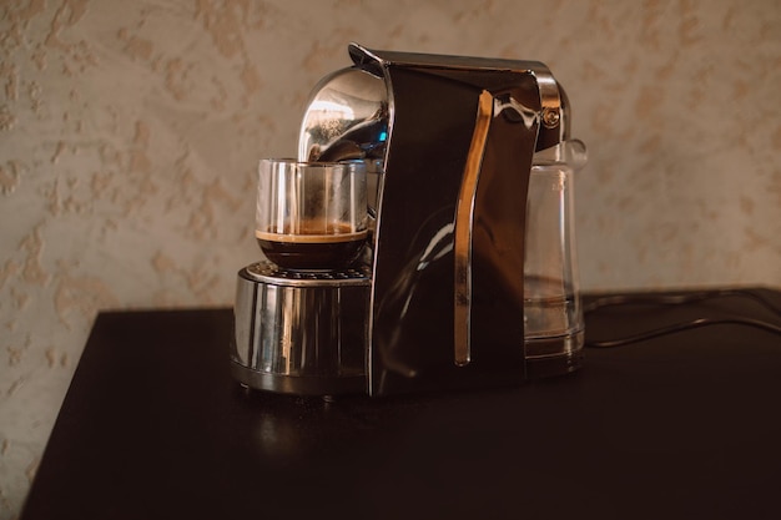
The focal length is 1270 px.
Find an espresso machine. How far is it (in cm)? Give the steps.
Location: (423, 236)
Edges: (316, 393), (538, 64)
Size in the image = √((538 - 316)² + (393 - 64)²) = 397 px
Actual size ≈ 27.4 cm
Distance from the camera = focal length · actual size / size in the image = 1270 · 27.4 / 397 = 87.7 cm
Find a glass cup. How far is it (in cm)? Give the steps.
Location: (311, 213)
Edges: (257, 188), (364, 238)
Size in the image = √((364 - 257)² + (238 - 188)²) = 118 px
Actual size ≈ 8.1 cm
Distance from the camera = focal length · actual size / size in the image = 1270 · 8.1 / 118 = 87.2 cm
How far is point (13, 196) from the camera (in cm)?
106.1
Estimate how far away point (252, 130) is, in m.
1.10
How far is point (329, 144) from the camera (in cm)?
89.5
